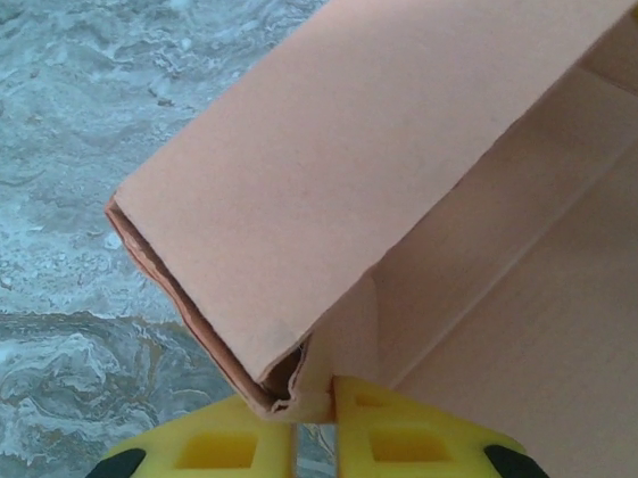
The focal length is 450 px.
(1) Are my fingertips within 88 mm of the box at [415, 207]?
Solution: Yes
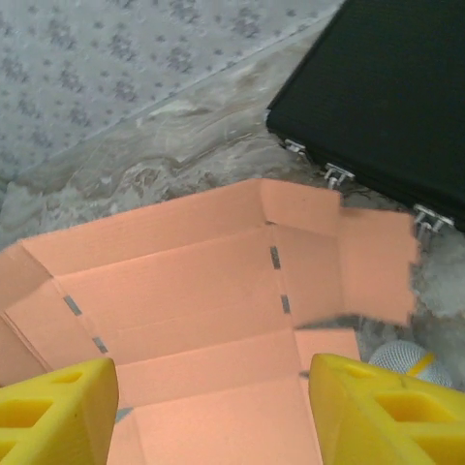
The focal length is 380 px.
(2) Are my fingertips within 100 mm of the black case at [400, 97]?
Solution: No
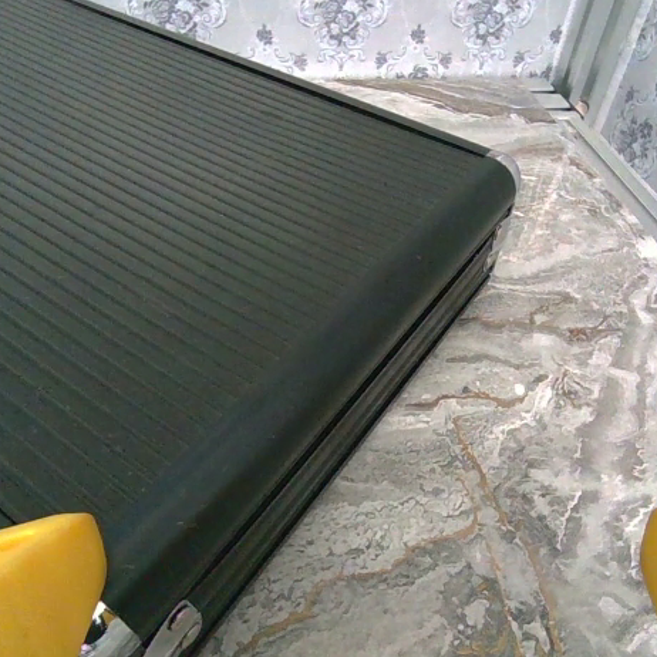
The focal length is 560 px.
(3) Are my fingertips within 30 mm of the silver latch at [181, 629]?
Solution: No
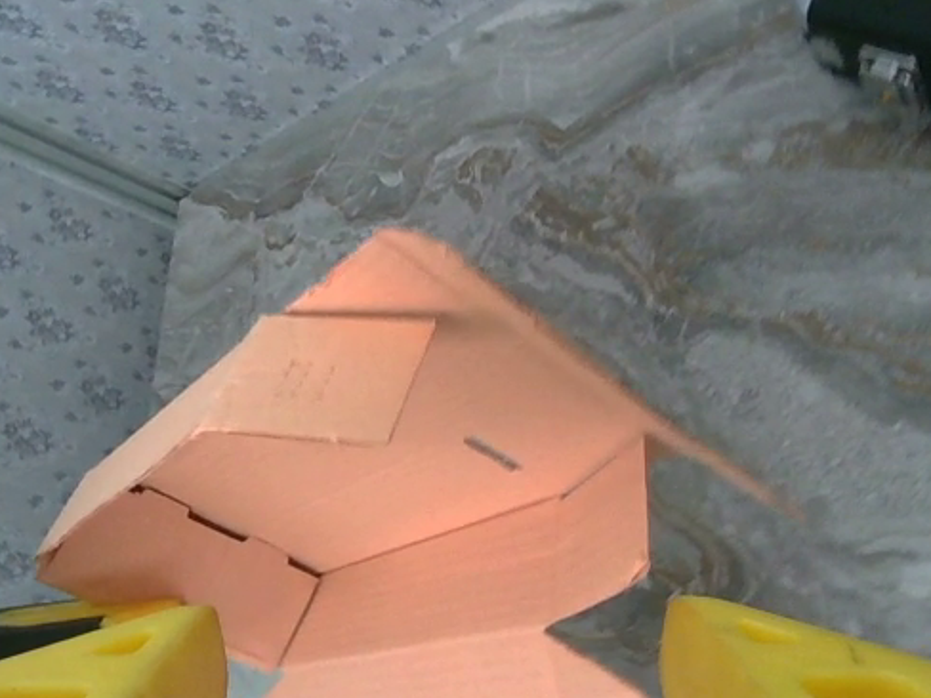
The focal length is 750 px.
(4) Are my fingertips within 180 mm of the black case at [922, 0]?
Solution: No
